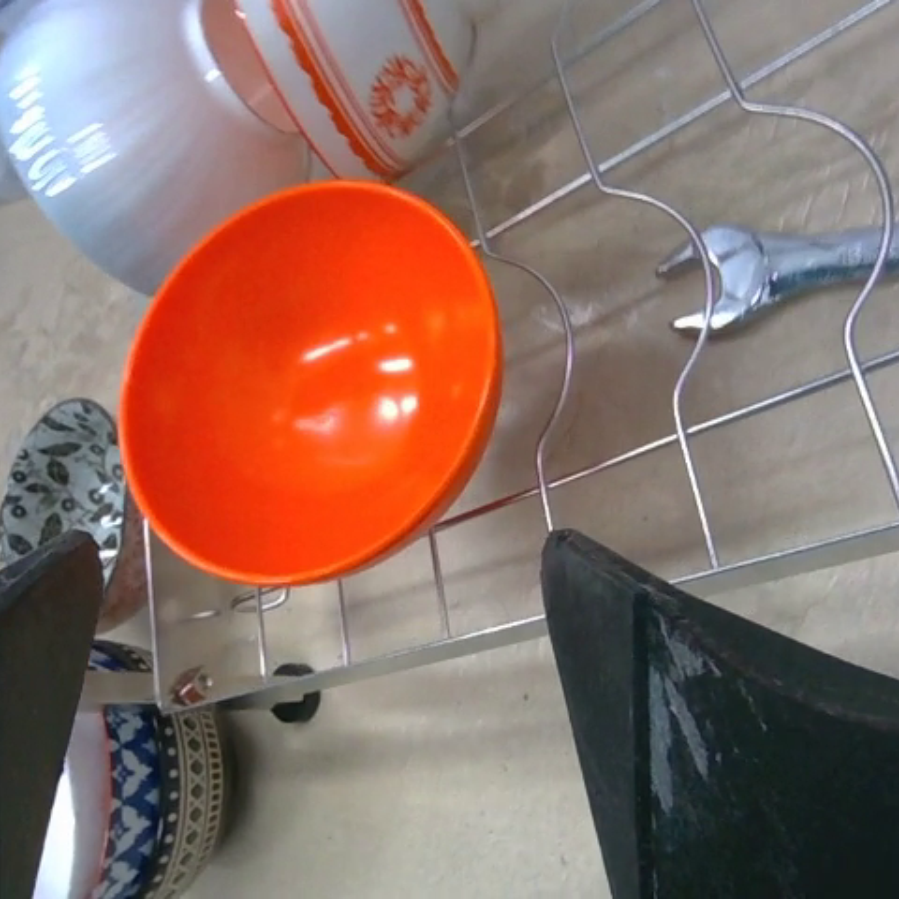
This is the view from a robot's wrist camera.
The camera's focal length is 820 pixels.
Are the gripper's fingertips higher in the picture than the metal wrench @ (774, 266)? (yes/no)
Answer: No.
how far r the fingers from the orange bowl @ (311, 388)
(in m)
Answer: 0.096 m from the fingertips.
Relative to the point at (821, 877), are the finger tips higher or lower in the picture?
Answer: The finger tips are higher in the picture.
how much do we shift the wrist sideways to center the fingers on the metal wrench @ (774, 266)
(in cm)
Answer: For the metal wrench @ (774, 266): 12.7 cm to the right.
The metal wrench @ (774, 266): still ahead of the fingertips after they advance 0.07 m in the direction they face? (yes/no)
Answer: yes
